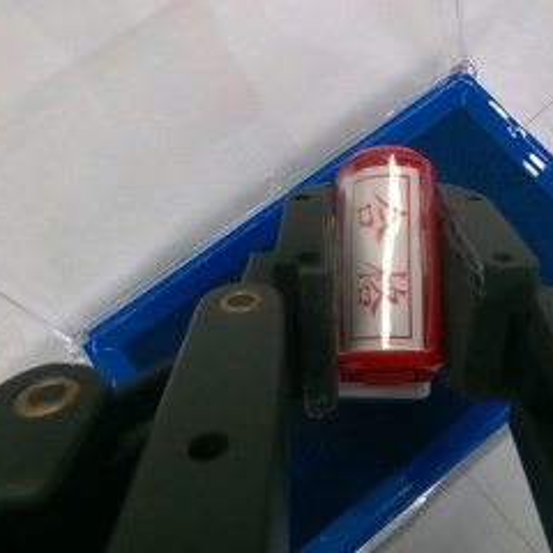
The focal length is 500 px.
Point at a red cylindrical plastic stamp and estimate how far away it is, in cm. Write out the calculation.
Pixel: (385, 226)
Edge pixels: (385, 148), (391, 385)
Size in pixels = sqrt((391 - 385)^2 + (385 - 148)^2) = 237 px
Real size ≈ 4.9 cm
Depth = focal length * real size / size in pixels = 500 * 4.9 / 237 = 10.3 cm
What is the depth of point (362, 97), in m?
0.167
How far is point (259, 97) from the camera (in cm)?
16.9
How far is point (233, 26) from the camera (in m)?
0.178
